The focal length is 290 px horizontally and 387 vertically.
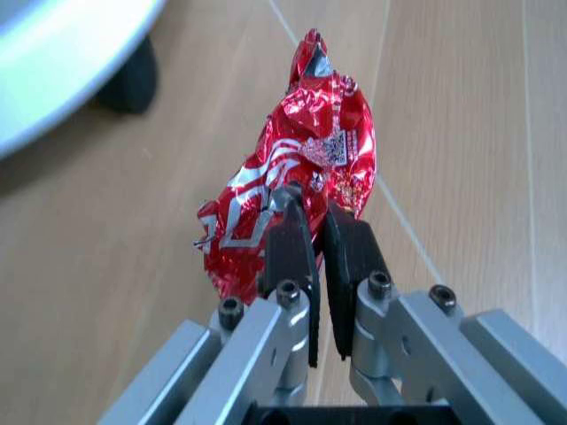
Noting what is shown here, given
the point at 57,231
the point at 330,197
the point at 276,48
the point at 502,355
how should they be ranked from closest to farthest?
the point at 502,355, the point at 330,197, the point at 57,231, the point at 276,48

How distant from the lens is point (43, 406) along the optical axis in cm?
21.2

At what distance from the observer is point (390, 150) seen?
27.0cm

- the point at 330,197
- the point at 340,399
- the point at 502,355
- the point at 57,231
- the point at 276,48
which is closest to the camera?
the point at 502,355

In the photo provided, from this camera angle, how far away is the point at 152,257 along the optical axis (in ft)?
0.808

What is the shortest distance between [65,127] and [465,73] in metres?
0.420

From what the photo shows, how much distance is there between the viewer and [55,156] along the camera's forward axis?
28.6 centimetres

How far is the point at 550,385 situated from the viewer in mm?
60

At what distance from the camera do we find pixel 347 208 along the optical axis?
0.135 m

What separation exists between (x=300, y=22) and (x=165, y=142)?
0.186m

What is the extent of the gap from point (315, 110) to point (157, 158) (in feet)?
0.644

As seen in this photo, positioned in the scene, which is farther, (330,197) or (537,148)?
(537,148)

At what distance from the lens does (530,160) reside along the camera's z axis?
10.22 inches

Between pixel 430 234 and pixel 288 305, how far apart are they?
7.78 inches

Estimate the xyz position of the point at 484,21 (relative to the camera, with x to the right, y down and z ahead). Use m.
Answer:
(0.229, -0.164, 0.320)

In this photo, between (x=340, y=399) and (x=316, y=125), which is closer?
(x=316, y=125)

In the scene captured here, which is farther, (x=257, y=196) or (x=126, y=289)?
(x=126, y=289)

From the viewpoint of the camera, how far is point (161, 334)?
0.224m

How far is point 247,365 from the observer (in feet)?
0.215

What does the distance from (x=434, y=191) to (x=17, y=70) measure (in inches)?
12.83

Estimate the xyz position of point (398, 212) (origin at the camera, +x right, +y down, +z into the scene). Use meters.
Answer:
(0.102, -0.002, 0.249)

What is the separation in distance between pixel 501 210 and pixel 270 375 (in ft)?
0.850

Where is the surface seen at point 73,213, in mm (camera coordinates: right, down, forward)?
(-194, -1, 265)
